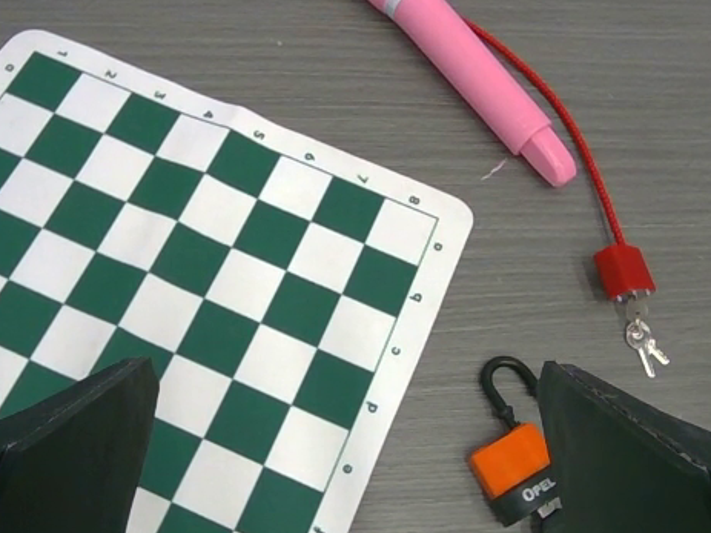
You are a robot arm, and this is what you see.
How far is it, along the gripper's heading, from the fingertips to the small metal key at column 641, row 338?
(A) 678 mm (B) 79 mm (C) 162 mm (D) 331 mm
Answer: (C)
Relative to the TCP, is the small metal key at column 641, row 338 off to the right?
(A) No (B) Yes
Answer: (B)
